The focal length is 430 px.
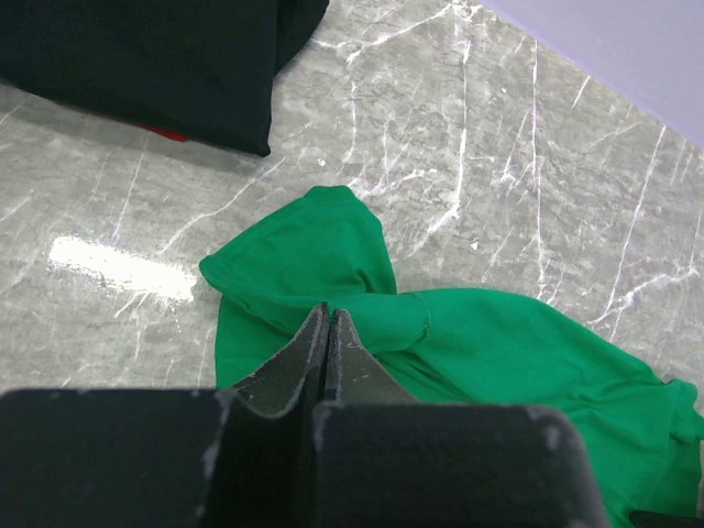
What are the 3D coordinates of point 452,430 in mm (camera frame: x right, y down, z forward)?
(8, 12, 32)

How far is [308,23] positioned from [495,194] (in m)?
0.252

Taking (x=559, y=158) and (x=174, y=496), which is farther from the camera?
(x=559, y=158)

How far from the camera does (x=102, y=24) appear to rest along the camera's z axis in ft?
0.908

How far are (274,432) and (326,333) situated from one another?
7.6 cm

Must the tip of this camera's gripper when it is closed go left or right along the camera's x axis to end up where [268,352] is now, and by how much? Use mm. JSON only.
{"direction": "left", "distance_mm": 59}

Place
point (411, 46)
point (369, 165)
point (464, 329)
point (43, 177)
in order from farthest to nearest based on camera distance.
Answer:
1. point (411, 46)
2. point (369, 165)
3. point (464, 329)
4. point (43, 177)

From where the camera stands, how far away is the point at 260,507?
0.170ft

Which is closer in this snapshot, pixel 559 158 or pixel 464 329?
pixel 464 329

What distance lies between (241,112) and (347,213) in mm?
117

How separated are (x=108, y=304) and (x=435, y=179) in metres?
0.311

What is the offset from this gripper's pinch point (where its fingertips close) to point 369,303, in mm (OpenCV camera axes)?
(20, 10, 180)

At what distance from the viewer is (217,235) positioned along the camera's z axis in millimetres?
346

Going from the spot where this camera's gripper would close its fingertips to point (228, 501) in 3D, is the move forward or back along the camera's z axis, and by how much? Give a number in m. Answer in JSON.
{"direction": "back", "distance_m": 0.110}

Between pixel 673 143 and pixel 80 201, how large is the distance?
0.726 m

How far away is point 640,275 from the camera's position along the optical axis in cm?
53.2

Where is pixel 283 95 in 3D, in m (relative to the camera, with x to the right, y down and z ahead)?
(-0.060, -0.155, 0.386)

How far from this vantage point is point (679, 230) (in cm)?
57.5

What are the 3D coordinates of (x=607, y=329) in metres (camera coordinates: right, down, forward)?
(0.299, 0.073, 0.495)

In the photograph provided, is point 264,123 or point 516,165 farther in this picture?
point 516,165

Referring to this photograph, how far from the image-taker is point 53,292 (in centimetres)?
29.7

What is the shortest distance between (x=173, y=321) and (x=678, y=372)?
1.926 ft

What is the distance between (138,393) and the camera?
0.113 feet

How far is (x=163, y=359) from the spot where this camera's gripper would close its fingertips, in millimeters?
220

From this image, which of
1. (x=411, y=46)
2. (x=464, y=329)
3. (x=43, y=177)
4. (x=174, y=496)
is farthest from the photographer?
(x=411, y=46)

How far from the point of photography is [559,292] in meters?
0.476

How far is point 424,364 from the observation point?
14.81 inches
